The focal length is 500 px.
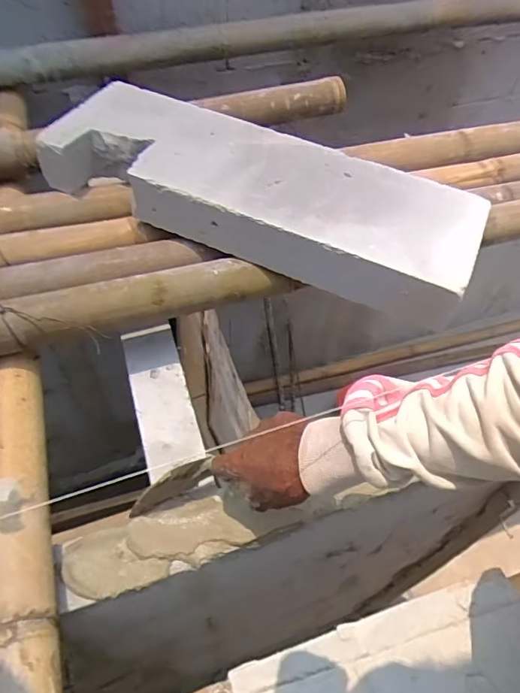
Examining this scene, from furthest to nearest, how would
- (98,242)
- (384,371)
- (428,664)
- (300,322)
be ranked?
(384,371), (300,322), (98,242), (428,664)

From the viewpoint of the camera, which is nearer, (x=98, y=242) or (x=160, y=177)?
(x=160, y=177)

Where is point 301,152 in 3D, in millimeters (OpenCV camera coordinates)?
(58, -272, 701)

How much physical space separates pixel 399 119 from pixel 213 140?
3.726 ft

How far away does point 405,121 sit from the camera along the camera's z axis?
1.636m

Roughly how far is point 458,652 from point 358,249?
1.344 feet

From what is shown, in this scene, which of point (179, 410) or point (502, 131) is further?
point (502, 131)

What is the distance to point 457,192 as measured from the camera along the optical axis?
0.674 m

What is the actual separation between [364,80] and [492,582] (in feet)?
4.578

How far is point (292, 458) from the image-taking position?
44.1cm

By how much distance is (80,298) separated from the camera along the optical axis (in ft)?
2.044

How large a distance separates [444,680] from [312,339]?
2190 mm

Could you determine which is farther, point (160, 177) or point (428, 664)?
point (160, 177)

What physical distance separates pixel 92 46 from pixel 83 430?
1.679 m

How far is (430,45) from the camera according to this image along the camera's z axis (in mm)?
1412

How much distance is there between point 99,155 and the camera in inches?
28.34

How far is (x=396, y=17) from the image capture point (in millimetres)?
1219

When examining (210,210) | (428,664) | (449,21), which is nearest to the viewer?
(428,664)

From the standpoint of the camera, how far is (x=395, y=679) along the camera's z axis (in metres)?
0.389

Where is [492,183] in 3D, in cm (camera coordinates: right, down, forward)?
(40.9, -28.6, 88.1)

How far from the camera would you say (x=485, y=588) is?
44.6cm

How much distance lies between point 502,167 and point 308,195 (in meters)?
0.470

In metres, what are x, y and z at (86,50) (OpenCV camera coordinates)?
(-0.350, -0.595, 1.007)
